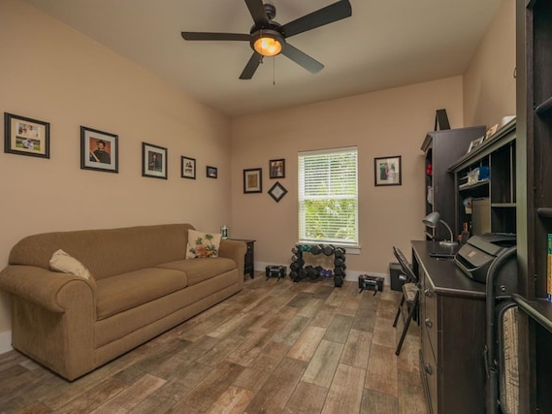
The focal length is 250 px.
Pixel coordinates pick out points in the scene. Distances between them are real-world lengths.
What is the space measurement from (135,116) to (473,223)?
148 inches

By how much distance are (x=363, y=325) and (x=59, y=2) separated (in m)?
3.93

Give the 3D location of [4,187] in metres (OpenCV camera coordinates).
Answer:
(-2.18, -0.16, 2.03)

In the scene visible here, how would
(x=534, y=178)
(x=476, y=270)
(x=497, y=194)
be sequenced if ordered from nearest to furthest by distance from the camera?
1. (x=534, y=178)
2. (x=476, y=270)
3. (x=497, y=194)

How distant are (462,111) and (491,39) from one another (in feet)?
3.54

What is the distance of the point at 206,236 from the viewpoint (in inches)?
134

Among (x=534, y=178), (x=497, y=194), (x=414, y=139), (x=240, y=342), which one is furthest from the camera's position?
(x=414, y=139)

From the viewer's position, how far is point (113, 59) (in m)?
2.78

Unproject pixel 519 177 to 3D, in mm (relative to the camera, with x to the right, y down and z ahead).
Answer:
(951, -113, 932)

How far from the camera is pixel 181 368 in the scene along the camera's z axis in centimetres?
178

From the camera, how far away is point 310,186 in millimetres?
4114

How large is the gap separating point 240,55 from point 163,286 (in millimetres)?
2561

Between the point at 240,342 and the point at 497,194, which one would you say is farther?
the point at 240,342

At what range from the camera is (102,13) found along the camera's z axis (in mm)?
2205

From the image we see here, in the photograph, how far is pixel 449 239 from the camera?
243cm

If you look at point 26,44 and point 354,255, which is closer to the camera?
point 26,44

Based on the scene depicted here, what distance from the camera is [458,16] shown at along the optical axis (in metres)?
2.15

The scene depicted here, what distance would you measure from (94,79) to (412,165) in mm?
3983

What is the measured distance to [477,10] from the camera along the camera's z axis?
6.79ft

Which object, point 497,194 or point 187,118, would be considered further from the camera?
point 187,118

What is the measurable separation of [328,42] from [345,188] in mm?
2024

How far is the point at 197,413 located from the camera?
4.56 ft

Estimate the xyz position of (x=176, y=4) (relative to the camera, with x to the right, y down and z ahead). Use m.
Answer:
(-0.83, -1.70, 2.08)
